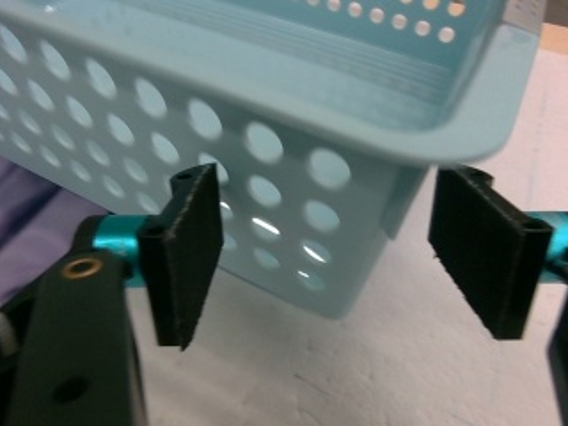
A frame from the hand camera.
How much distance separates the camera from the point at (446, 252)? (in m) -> Roughly 0.099 meters.
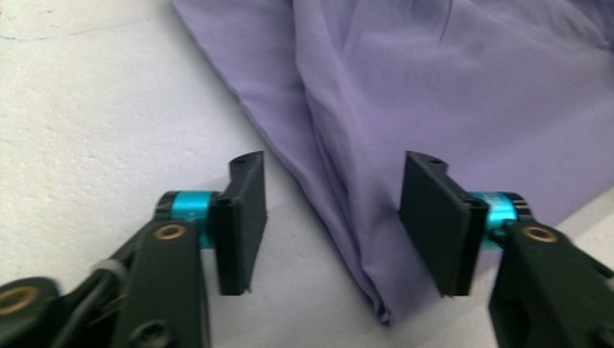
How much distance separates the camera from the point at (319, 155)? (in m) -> Roughly 0.106 meters.
